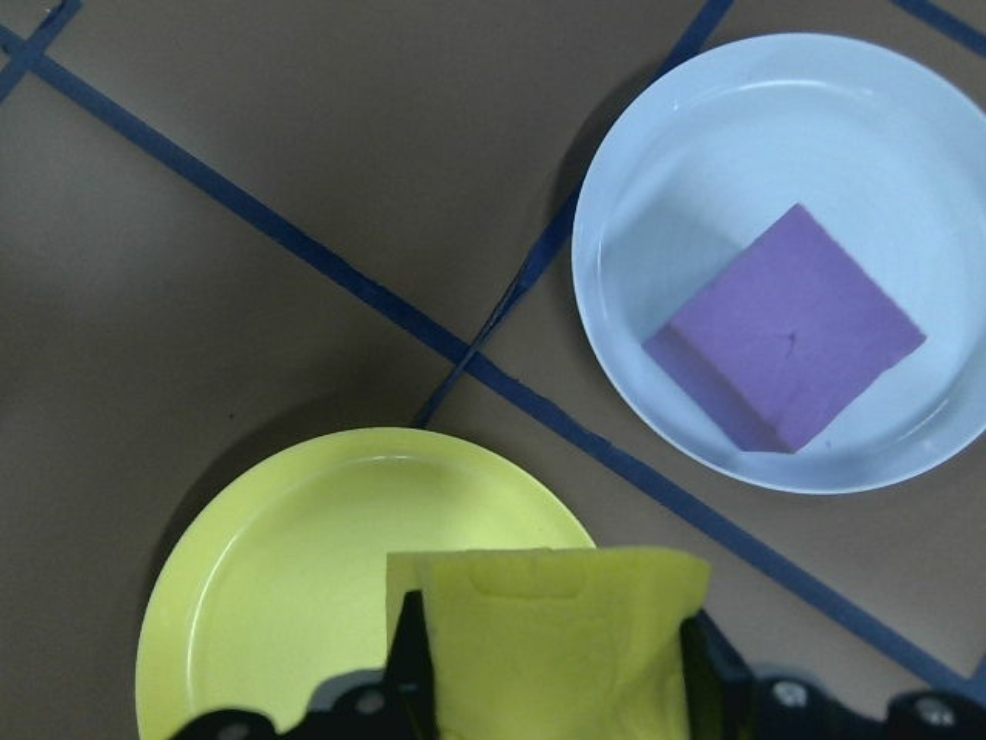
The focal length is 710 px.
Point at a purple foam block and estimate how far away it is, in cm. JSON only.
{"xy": [786, 330], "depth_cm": 22.8}
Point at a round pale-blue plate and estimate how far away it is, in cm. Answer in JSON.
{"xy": [678, 170], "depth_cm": 29.8}
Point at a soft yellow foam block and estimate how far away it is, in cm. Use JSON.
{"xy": [547, 639], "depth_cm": 14.2}
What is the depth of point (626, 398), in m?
0.27
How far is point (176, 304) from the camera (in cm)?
30.3
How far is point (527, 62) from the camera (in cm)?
31.2
